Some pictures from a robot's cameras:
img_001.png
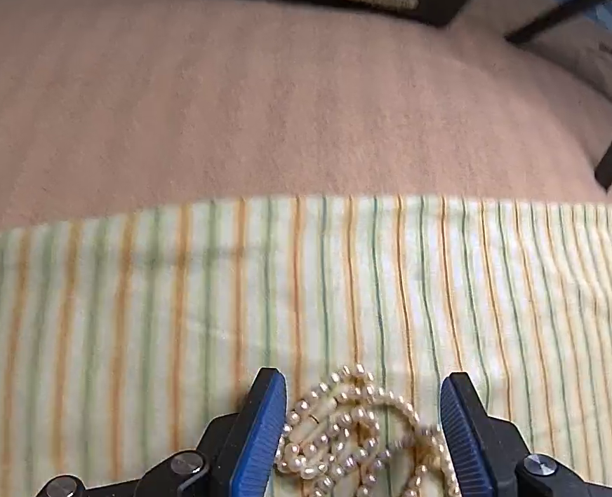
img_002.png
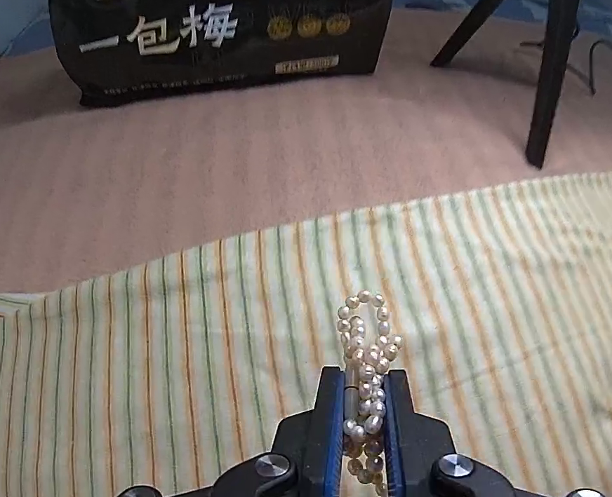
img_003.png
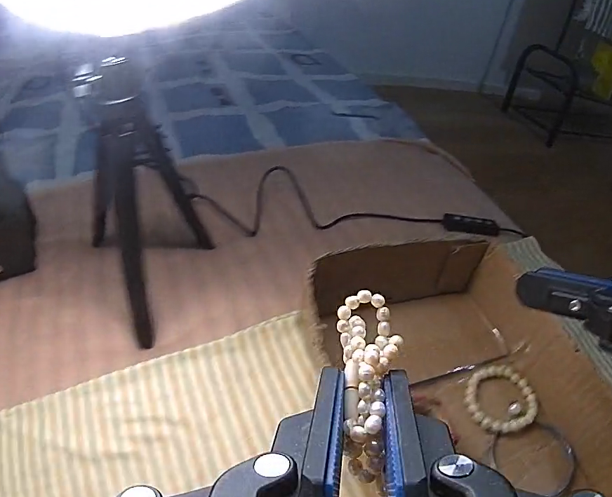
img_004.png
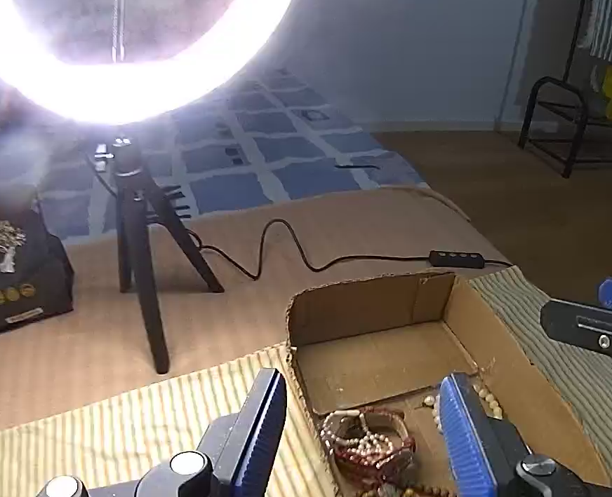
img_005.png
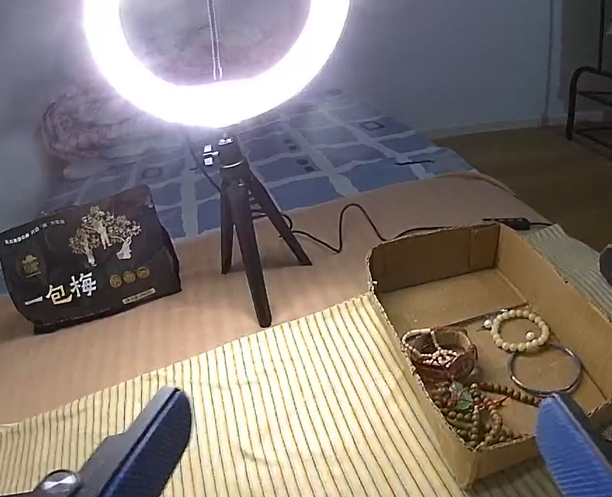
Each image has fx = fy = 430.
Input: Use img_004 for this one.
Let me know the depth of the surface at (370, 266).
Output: about 19.8 inches
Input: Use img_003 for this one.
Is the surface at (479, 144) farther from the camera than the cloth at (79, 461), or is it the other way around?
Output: the surface at (479, 144)
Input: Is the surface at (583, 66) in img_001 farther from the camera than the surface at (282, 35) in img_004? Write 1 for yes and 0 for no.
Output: 0
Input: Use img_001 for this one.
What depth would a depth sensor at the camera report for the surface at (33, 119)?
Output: about 6.0 inches
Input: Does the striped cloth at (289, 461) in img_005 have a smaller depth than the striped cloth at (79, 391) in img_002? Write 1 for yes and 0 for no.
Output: 0
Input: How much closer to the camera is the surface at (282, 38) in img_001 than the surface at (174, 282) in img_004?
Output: 10.7 inches
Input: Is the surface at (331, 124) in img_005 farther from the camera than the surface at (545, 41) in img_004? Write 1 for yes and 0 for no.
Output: 0
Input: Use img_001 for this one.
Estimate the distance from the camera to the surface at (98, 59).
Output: about 6.8 inches
